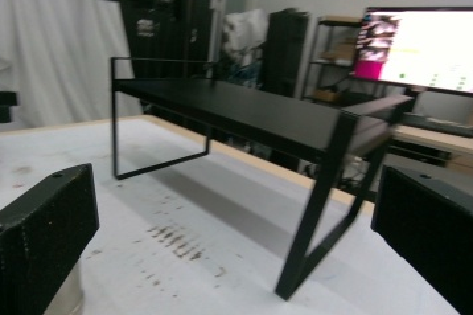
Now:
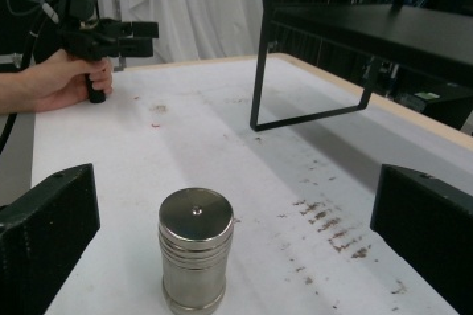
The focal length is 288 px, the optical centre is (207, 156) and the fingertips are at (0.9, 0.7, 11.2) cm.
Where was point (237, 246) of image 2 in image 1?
[97, 271]
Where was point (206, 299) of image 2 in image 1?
[64, 310]
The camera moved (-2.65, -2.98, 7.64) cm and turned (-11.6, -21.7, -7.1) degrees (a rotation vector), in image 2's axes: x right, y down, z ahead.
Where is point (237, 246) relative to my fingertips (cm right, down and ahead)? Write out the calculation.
In image 1: (97, 271)
Lens distortion: small
With the camera's turn undone = (97, 271) rotated by (11.6, 21.7, 7.1) degrees = (205, 196)
Parallax in y = 196 - 246 = -50 px
Pixels from centre = 196 - 156 = 40 px
Depth = (focal length * move down - pixels from centre * move ahead) / parallax = (288 * (-2.98) - 40 * 7.64) / (-50) = (-858.24 - 305.6) / (-50) = -1163.84 / (-50) = 23.3 cm
Right of the camera = (x - centre x) * depth / focal length = (237 - 207) * 23.3 / 288 = 2.4 cm
Down from the camera = (y - centre y) * depth / focal length = (246 - 156) * 23.3 / 288 = 7.3 cm
From the fingertips = (right, down, depth) - fingertips = (2.4, 7.3, 23.3) - (0.9, 0.7, 11.2) = (1.5, 6.6, 12.1) cm
If I closed now, would that point be between the fingertips? no
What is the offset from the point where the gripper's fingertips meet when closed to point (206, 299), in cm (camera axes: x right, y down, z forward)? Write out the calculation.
In image 1: (64, 310)
Lens distortion: small
With the camera's turn undone = (64, 310) rotated by (11.6, 21.7, 7.1) degrees = (178, 220)
Parallax in y = 220 - 299 = -79 px
Pixels from centre = 220 - 156 = 64 px
Depth = (focal length * move down - pixels from centre * move ahead) / parallax = (288 * (-2.98) - 64 * 7.64) / (-79) = (-858.24 - 488.96) / (-79) = -1347.2 / (-79) = 17.1 cm
Right of the camera = (x - centre x) * depth / focal length = (206 - 207) * 17.1 / 288 = -0.1 cm
Down from the camera = (y - centre y) * depth / focal length = (299 - 156) * 17.1 / 288 = 8.5 cm
From the fingertips = (right, down, depth) - fingertips = (-0.1, 8.5, 17.1) - (0.9, 0.7, 11.2) = (-1.0, 7.8, 5.9) cm
If I closed now, would that point be between the fingertips? no
